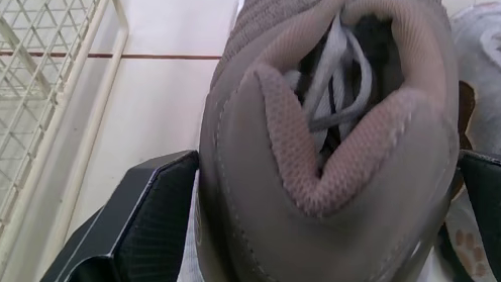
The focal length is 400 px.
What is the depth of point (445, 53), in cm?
8.9
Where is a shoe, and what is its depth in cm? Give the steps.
Position in the image: (325, 71)
Endpoints: (205, 106), (455, 120)
Span in pixels = √((455 − 205)² + (120 − 106)²) = 250 px
Real span ≈ 5.5 cm
Depth = focal length × real span / span in pixels = 400 × 5.5 / 250 = 8.8 cm
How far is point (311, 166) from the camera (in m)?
0.072
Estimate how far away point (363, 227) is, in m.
0.070
